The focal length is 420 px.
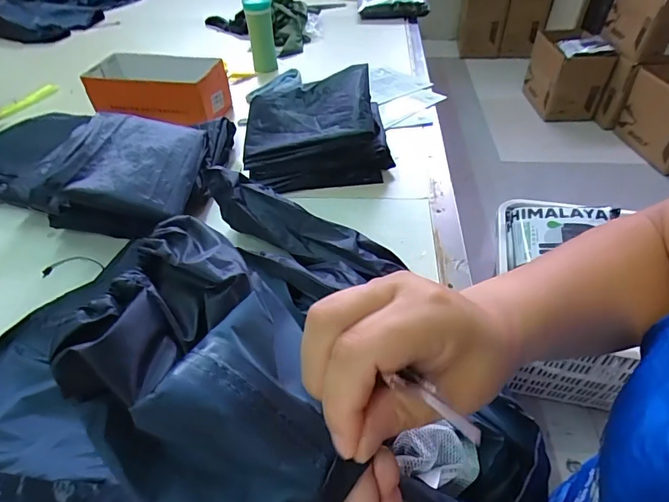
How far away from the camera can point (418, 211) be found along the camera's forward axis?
790 millimetres

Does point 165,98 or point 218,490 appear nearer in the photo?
point 218,490

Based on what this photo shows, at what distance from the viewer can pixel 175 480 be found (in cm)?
15.9

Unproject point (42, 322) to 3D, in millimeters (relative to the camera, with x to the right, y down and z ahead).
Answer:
(-422, 104, 615)

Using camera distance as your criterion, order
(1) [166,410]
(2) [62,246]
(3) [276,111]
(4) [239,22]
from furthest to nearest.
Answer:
(4) [239,22] > (3) [276,111] > (2) [62,246] > (1) [166,410]

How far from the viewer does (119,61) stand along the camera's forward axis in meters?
1.064

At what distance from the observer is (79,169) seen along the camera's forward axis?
0.651 metres

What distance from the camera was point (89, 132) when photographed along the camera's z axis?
754 mm

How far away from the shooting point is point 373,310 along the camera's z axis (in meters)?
0.170

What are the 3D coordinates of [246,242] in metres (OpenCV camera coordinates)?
(-0.150, -0.015, 0.725)

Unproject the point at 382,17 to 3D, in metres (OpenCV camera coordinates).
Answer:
(0.190, -0.926, 1.713)

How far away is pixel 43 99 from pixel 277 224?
3.430 ft

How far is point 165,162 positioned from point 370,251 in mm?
410

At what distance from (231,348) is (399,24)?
180.8cm

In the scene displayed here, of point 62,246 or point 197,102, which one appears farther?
point 197,102

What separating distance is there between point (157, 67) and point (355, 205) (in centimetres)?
64.8

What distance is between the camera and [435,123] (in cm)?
103.7

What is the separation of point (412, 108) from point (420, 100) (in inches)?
1.65

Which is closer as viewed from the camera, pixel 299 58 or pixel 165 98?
pixel 165 98

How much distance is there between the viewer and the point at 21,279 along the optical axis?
27.46 inches

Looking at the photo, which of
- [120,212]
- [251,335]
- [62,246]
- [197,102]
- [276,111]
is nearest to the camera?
[251,335]

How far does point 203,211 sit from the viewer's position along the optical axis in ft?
2.683

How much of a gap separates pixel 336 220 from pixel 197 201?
265 millimetres
